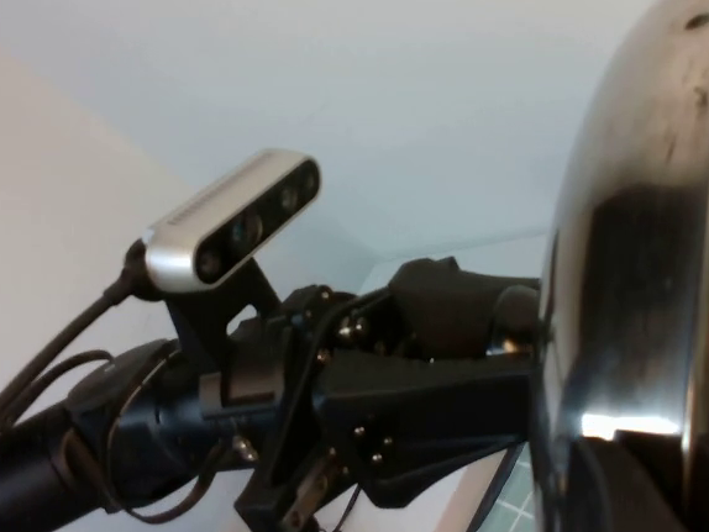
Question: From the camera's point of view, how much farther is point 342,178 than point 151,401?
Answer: 71.6cm

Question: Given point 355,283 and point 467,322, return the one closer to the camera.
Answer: point 467,322

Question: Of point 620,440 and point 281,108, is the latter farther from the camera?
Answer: yep

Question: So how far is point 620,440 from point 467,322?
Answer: 14.0cm

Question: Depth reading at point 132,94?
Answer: 104.1cm

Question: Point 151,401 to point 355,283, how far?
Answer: 99.0cm

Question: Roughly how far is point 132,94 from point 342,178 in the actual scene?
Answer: 31.1cm

